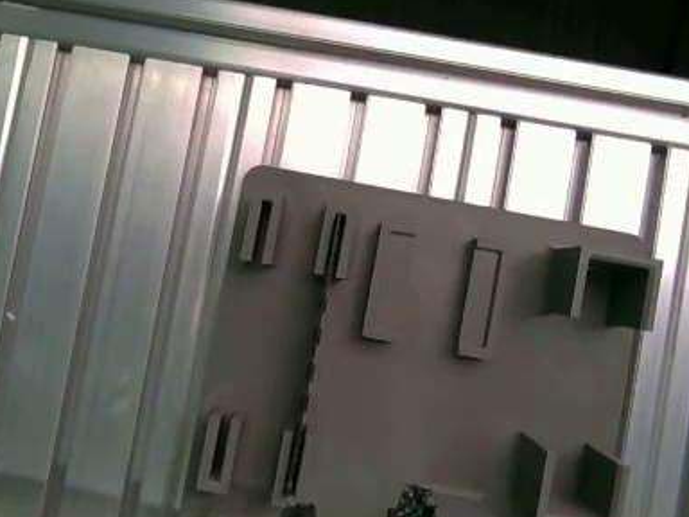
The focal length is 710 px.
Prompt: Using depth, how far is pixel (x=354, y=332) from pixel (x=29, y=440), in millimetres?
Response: 177

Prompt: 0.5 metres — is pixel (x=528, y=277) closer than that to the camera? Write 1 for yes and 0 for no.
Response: 1

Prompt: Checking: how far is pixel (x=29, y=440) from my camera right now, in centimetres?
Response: 36.1

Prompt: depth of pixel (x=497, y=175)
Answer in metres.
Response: 0.373

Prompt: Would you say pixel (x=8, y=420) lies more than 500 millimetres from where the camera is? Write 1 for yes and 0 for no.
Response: 0

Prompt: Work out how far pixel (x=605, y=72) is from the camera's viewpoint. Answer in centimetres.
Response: 37.3

